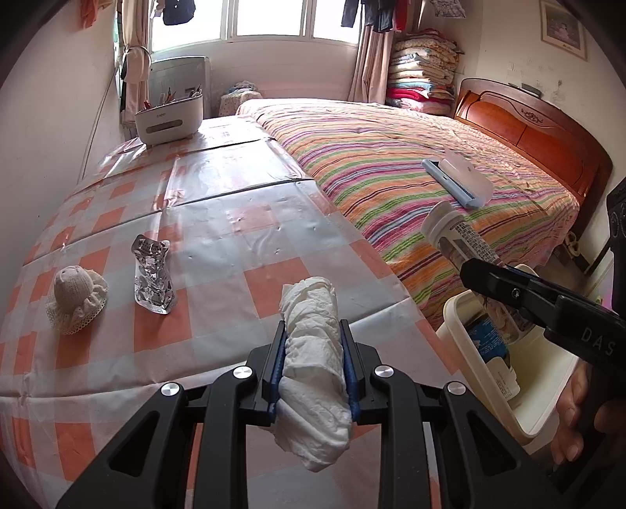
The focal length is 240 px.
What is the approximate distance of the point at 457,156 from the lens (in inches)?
14.86

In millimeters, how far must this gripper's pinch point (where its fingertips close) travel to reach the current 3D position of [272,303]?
74

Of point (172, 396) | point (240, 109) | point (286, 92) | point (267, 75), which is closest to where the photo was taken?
point (172, 396)

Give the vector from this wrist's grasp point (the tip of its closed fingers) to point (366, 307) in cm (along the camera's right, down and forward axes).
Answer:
(4.6, 0.1, 6.9)

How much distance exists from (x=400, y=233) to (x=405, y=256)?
3.7cm

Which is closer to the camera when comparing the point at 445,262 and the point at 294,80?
the point at 445,262

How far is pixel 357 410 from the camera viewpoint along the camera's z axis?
0.220 ft

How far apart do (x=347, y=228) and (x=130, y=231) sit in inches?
11.31

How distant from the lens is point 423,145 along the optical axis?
1.964 feet

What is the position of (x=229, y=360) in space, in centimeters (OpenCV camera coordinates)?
(-6.1, 6.8, 15.8)

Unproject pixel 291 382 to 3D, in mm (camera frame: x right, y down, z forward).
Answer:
(-8, 41, 78)

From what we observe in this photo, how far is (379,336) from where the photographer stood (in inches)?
7.09

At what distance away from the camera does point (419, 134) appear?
72.8 centimetres

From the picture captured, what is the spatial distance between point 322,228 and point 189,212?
0.179m

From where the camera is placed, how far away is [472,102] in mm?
1540

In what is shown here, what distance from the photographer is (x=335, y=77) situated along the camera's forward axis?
2091 millimetres

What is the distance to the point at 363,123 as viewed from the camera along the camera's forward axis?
0.696 metres

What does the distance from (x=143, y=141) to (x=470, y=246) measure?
2.528ft

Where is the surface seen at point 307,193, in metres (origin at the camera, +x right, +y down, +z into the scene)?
(-0.008, -0.103, 0.332)

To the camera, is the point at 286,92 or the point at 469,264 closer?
the point at 469,264

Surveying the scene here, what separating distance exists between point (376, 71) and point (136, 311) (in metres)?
2.934

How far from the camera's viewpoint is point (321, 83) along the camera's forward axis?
83.13 inches

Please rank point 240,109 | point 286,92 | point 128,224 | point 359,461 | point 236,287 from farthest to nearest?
point 286,92, point 240,109, point 128,224, point 236,287, point 359,461

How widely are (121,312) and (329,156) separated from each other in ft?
1.463

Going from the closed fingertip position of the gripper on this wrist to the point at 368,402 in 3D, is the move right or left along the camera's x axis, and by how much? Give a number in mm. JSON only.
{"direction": "right", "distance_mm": 19}

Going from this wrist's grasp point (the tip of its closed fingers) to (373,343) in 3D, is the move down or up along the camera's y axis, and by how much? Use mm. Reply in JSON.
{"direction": "down", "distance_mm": 25}

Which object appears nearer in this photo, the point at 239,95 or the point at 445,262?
the point at 445,262
